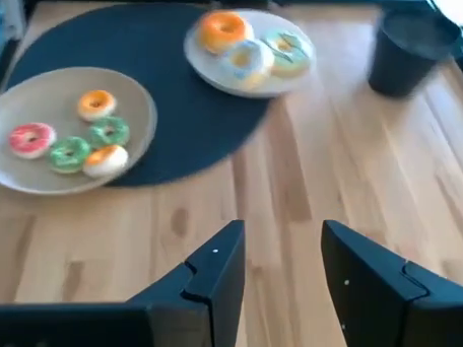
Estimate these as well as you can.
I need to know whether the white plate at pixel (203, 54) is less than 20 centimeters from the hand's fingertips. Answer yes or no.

no

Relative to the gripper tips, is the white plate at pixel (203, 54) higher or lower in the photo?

In the photo, the white plate at pixel (203, 54) appears higher than the gripper tips.

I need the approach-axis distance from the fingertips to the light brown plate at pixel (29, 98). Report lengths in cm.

Close to 32.1 centimeters.

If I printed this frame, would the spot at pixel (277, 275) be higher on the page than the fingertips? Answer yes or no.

No.

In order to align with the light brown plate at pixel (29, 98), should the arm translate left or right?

I'm going with left.

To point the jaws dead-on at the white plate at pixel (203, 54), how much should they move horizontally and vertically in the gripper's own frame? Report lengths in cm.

Shift 9.1 centimeters to the left and 5.5 centimeters up.

